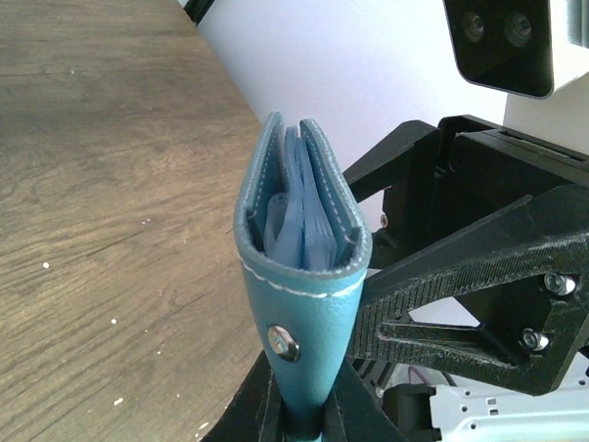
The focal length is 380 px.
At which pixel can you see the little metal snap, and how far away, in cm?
(284, 342), 6.3 cm

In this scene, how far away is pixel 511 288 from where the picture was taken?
0.379 ft

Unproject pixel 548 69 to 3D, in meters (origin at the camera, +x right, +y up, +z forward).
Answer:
(0.073, 0.044, 0.109)

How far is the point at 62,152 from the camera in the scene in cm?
44.6

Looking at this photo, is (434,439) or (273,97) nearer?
(434,439)

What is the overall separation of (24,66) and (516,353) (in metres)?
0.57

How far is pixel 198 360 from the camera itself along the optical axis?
438mm

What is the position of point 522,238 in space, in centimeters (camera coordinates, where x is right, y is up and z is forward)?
(5.8, -0.4, 9.6)

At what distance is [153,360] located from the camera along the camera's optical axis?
0.40 metres

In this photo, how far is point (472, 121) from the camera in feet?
0.54

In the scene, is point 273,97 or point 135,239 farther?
point 273,97

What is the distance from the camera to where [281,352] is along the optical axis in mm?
64

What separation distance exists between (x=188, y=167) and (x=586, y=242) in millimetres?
533

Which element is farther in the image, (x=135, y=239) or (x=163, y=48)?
(x=163, y=48)

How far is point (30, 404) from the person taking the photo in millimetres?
321

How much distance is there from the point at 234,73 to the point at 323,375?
830 mm

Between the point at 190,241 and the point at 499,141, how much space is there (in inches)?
16.91

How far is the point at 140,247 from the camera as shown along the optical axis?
1.494 ft
